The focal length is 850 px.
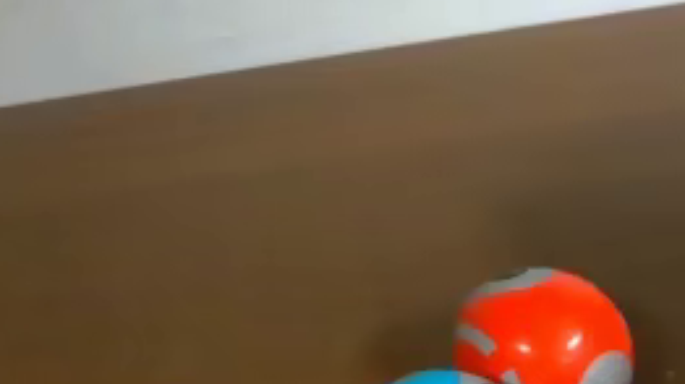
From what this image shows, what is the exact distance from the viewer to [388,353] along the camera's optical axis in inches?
13.91

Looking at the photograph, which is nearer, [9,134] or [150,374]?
[150,374]

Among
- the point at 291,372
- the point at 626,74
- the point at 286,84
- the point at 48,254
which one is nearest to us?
the point at 291,372

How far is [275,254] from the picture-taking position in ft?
1.381

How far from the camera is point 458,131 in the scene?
0.510 meters

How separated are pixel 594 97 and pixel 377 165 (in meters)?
0.143

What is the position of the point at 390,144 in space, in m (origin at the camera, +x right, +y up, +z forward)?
(0.027, 0.028, 0.503)

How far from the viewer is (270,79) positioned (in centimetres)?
60.7

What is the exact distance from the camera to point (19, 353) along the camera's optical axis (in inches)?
14.71

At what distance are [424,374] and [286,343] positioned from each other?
0.111 m

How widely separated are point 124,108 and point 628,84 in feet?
1.090

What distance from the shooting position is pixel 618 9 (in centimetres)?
63.6

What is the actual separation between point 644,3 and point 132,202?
39.7cm

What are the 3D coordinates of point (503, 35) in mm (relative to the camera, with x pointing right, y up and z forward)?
(113, 113, 626)

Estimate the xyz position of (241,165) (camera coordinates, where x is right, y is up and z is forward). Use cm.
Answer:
(-6.1, 1.6, 50.1)

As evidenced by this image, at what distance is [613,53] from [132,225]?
1.091ft

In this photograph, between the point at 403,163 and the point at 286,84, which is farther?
the point at 286,84

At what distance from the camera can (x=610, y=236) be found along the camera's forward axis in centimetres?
40.7

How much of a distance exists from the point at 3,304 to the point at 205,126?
0.627ft

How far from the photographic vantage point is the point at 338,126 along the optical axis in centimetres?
53.0

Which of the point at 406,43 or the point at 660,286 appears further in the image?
the point at 406,43

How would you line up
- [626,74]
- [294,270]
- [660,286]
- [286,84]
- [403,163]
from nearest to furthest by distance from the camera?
[660,286] < [294,270] < [403,163] < [626,74] < [286,84]

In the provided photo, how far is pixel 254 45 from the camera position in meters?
0.622
